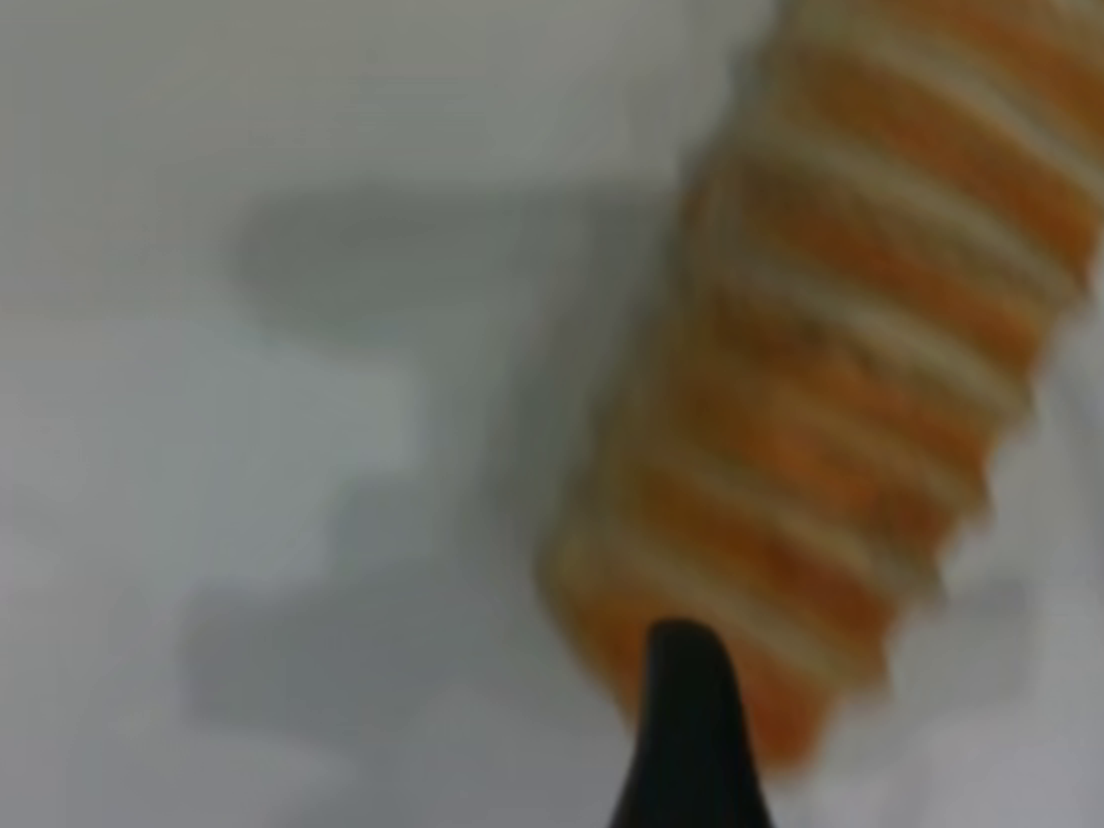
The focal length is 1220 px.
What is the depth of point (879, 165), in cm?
18.7
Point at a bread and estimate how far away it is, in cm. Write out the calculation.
Position in the image: (847, 337)
Edges: (677, 228), (1031, 395)
Size in pixels = √((1031 − 677)² + (395 − 228)²) = 391 px
Actual size ≈ 6.3 cm
Distance from the camera = focal length × actual size / size in pixels = 1220 × 6.3 / 391 = 19.7 cm
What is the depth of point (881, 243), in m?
0.19
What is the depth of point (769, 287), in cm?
18.9
